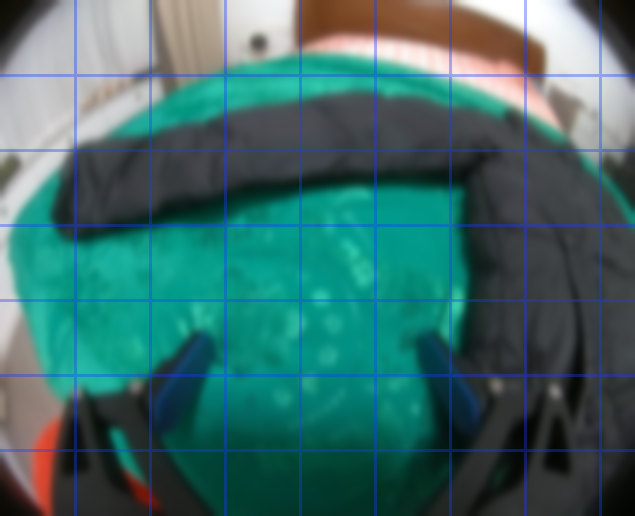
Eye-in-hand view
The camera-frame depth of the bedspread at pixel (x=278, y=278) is 4.9in.
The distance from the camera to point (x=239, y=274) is 4.9in.
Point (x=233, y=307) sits 4.5in from the camera.
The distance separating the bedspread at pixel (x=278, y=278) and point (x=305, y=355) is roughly 1.7in.
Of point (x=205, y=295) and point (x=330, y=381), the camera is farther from point (x=205, y=295).
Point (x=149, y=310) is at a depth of 4.4in.
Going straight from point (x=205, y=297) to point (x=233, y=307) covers 0.7in.
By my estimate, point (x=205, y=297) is 4.6in from the camera.
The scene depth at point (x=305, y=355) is 4.0in.
